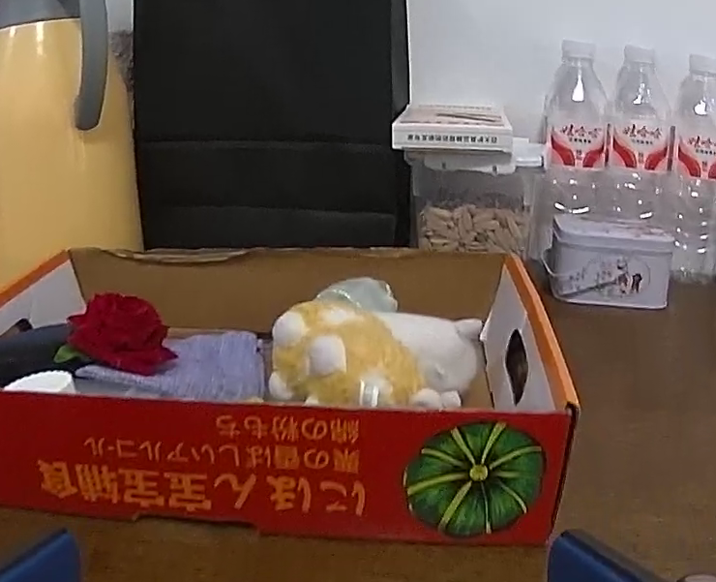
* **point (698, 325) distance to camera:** 56.5 centimetres
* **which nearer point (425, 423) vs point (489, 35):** point (425, 423)
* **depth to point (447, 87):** 70.9 centimetres
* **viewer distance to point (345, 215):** 64.8 centimetres
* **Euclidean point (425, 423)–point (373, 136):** 38.7 centimetres
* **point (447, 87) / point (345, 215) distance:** 18.3 centimetres
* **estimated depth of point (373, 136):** 62.0 centimetres
